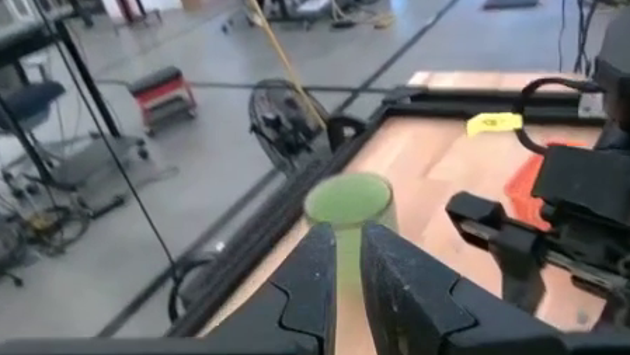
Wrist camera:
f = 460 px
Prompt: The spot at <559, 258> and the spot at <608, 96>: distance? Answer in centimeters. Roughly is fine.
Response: Around 10 centimeters.

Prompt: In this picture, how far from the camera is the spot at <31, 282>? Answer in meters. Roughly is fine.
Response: Around 2.17 meters.

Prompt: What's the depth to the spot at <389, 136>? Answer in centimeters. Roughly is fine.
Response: Around 72 centimeters.

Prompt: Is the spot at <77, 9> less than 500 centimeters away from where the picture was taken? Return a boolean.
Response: True

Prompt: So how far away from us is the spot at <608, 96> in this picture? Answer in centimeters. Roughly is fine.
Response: Around 26 centimeters.

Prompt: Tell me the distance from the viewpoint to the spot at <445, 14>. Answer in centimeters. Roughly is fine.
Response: Around 423 centimeters.

